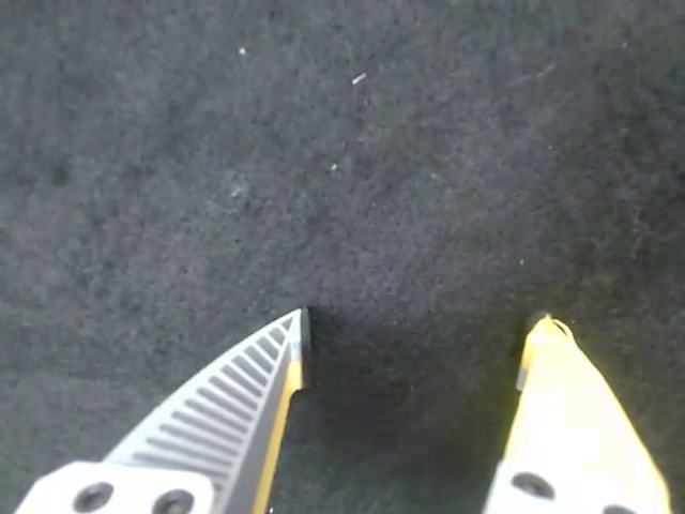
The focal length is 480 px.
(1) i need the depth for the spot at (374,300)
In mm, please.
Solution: 126 mm.
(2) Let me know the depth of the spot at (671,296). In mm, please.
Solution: 123 mm.
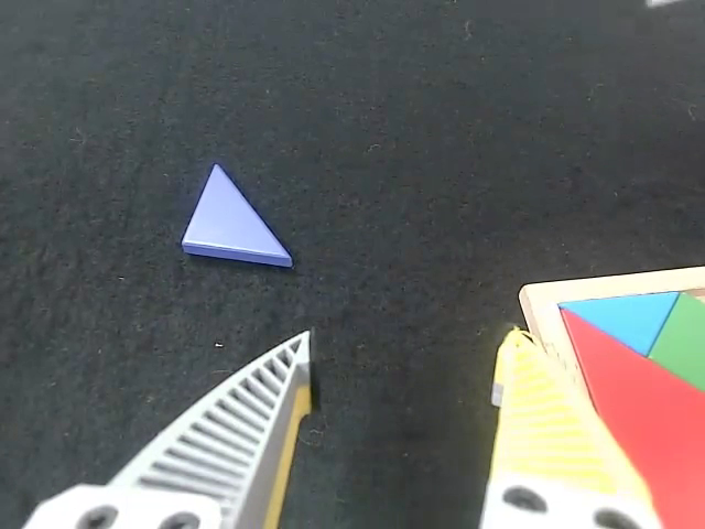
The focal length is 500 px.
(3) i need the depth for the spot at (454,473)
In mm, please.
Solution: 161 mm.
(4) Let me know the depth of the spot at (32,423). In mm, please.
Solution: 175 mm.
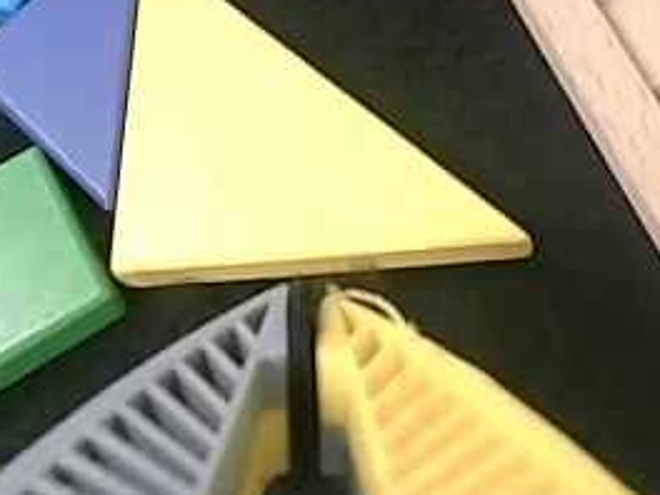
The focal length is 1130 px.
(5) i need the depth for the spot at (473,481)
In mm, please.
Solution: 103 mm.
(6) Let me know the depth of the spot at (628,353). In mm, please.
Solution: 164 mm.
